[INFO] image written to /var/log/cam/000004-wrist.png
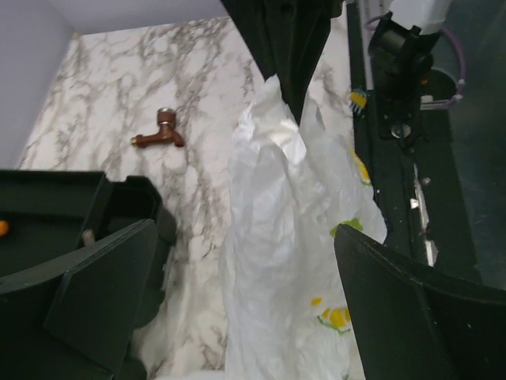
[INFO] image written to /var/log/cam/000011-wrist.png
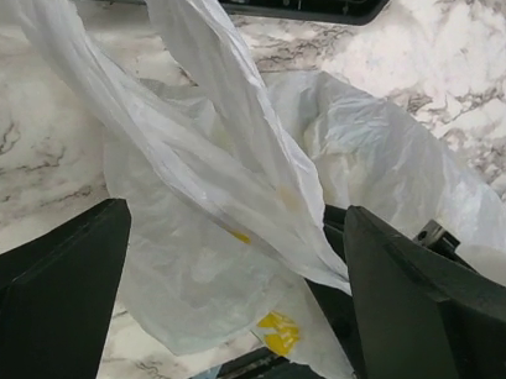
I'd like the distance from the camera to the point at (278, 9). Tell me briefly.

About 0.223 meters from the camera.

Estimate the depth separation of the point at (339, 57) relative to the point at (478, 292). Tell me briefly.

By about 0.313 meters.

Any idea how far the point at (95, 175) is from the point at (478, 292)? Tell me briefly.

Looks like 0.261 meters.

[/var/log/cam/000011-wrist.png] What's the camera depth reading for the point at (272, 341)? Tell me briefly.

0.274 meters from the camera.

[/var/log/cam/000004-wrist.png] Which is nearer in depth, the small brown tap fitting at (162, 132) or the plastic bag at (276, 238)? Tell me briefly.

The plastic bag is closest.

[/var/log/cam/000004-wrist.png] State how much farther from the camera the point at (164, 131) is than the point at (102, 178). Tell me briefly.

Close to 0.237 meters.

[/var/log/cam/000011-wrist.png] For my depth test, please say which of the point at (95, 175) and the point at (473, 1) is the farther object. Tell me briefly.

It would be the point at (473, 1).

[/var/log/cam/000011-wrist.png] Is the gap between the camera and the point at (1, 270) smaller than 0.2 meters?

yes

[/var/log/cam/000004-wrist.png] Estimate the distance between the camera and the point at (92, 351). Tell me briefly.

It's roughly 0.093 meters from the lens.

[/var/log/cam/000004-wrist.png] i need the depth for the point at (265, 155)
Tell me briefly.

Close to 0.174 meters.

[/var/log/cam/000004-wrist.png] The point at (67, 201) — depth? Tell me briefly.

It's 0.383 meters away.

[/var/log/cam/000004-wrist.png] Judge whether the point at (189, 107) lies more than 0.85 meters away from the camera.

no

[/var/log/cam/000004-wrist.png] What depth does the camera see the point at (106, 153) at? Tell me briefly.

Estimated at 0.636 meters.

